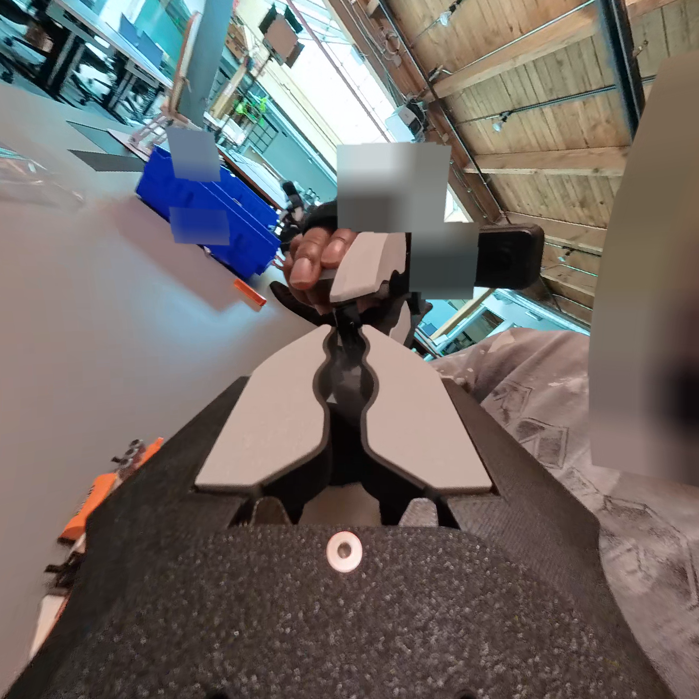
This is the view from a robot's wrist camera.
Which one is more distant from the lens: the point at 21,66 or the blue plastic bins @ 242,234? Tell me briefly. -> The point at 21,66.
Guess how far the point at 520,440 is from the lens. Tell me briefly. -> About 30.8 centimetres.
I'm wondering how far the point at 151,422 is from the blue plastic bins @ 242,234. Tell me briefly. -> Looks like 49.9 centimetres.
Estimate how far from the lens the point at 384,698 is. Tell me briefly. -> Depth: 3.6 centimetres.
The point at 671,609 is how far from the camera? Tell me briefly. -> The point at 671,609 sits about 18.5 centimetres away.
